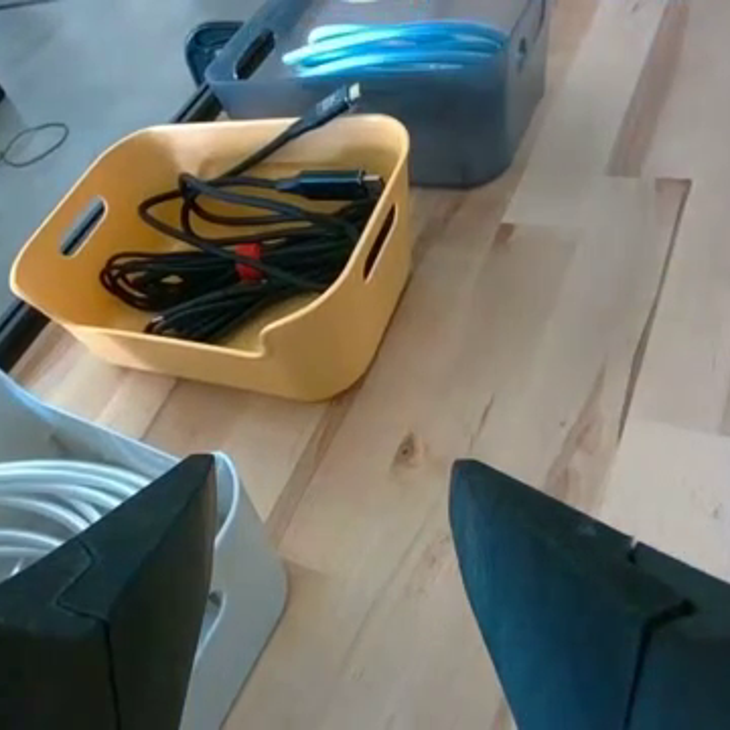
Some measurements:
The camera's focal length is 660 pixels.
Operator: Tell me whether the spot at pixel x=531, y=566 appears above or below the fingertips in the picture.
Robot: below
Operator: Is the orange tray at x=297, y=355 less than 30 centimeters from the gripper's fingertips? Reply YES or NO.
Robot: YES
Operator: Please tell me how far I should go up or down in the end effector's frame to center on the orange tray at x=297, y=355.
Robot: down: 4.0 centimeters
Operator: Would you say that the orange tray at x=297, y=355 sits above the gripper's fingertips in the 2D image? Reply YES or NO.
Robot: YES
